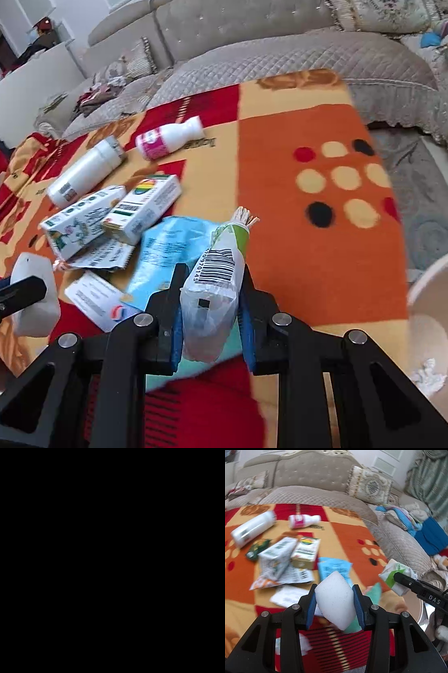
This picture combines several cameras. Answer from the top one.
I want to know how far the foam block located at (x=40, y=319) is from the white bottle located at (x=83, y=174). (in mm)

Roughly 335 mm.

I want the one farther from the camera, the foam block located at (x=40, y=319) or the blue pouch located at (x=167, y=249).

The blue pouch.

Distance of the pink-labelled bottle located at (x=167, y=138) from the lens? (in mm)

Roughly 390 mm.

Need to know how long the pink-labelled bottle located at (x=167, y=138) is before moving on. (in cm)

Roughly 11 cm.

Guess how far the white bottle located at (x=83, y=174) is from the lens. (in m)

Roughly 0.42 m.

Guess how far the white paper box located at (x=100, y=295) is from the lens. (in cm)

Roughly 24 cm.

